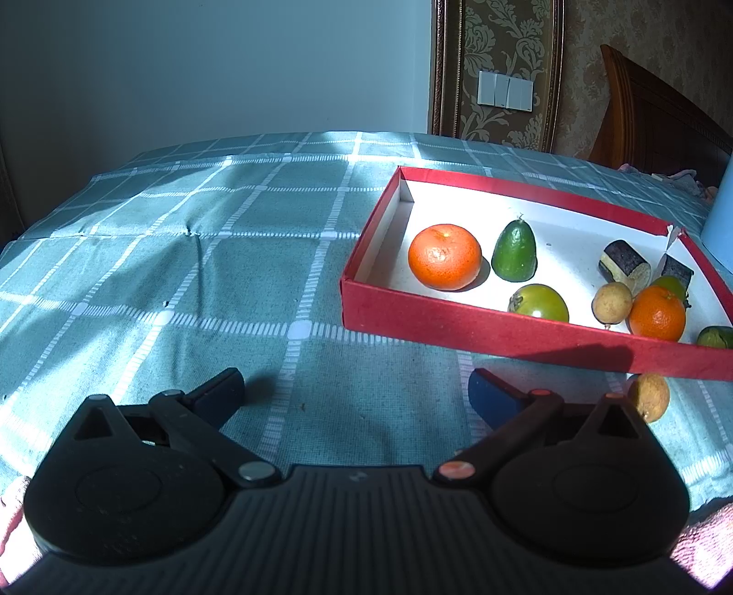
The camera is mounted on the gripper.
- farther from camera (the point at (297, 325) vs the point at (319, 374)): The point at (297, 325)
- depth reading for the point at (233, 291): 21.3cm
- less depth (the point at (233, 297) vs the point at (291, 24)): The point at (233, 297)
- larger camera distance the point at (588, 163) or the point at (287, 73): The point at (287, 73)
- measured distance the point at (233, 297) to the point at (588, 163): 66.3cm
- Euclidean the point at (233, 291)–the point at (297, 325): 5.6cm
